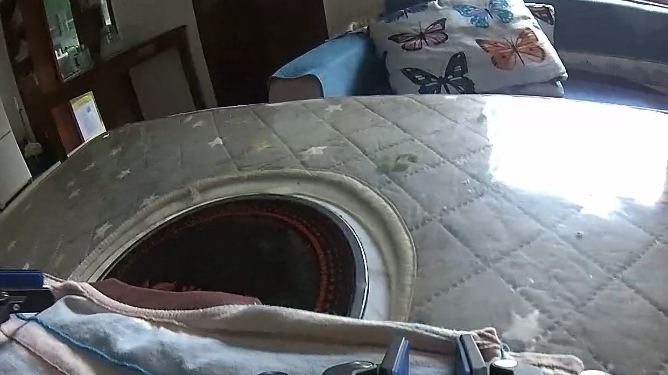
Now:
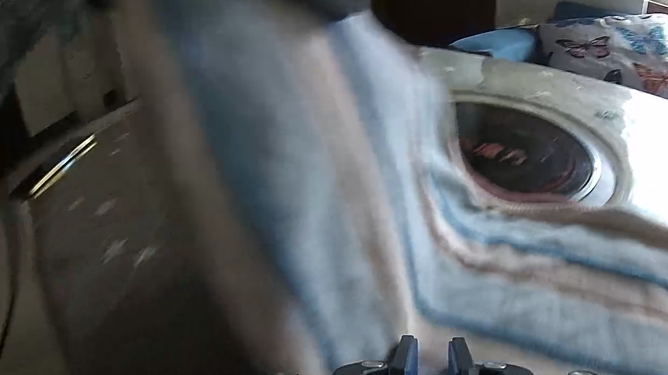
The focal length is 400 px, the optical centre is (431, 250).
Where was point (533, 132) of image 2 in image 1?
[280, 241]
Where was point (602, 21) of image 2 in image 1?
[436, 3]
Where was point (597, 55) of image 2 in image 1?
[435, 42]
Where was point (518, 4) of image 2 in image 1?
[346, 9]
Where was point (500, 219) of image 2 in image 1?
out of view
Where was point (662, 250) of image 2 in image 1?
out of view
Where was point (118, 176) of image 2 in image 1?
out of view
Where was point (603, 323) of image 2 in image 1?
out of view
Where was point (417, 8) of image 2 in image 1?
[249, 38]
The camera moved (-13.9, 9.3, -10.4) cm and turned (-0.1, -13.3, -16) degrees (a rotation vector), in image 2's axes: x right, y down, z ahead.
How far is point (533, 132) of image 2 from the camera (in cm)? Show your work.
Match in image 1: (280, 241)
Lens distortion: too large to triangulate
Depth by eye ~ 38.2 cm
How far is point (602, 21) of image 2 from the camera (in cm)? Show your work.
Match in image 1: (436, 3)
Lens distortion: too large to triangulate
Depth by eye ~ 136.1 cm
